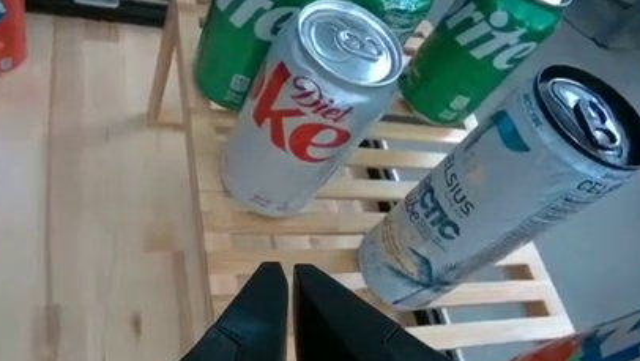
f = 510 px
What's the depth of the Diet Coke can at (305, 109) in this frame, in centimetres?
Roughly 23.8 cm from the viewpoint.
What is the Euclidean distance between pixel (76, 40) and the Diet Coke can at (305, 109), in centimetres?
Best guess: 42.6 cm.
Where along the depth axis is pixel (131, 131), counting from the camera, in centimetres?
51.2 cm from the camera.
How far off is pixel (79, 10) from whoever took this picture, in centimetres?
Roughly 55.9 cm.
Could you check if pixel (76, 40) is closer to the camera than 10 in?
No
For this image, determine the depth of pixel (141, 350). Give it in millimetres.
399 mm from the camera.
